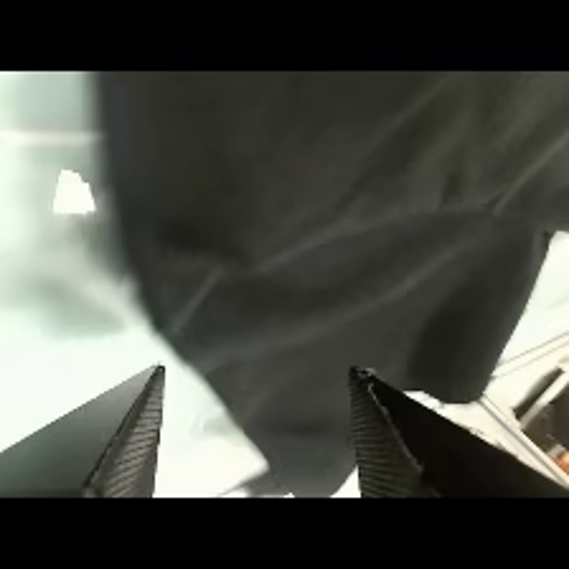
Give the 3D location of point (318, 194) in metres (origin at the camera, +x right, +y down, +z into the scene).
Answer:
(0.016, -0.030, 0.184)

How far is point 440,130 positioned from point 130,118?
0.114 m

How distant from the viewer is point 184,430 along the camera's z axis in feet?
0.766

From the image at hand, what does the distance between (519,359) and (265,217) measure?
38.7 centimetres

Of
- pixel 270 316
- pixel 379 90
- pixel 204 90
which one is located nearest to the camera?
pixel 204 90

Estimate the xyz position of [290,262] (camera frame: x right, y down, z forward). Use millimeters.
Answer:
(8, -10, 199)

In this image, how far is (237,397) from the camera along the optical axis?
240 mm

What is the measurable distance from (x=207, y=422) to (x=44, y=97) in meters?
0.155

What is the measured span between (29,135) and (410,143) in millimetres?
122

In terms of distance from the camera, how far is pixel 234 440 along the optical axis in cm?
26.6

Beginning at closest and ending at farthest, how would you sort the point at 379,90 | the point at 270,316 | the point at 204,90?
the point at 204,90, the point at 379,90, the point at 270,316

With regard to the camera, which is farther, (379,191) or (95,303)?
(379,191)

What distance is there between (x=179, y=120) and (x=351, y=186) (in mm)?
73

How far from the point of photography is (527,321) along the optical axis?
16.84 inches

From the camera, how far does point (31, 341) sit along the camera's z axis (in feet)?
0.504

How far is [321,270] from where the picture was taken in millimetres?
213

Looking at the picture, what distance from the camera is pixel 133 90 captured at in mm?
123

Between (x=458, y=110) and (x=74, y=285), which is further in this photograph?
(x=458, y=110)

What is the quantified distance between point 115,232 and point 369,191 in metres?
0.090

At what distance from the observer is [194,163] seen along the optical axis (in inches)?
5.77

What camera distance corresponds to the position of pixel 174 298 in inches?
6.92

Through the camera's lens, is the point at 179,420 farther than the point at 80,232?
Yes

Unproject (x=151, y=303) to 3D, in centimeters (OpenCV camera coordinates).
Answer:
(-3.2, 0.3, 17.1)
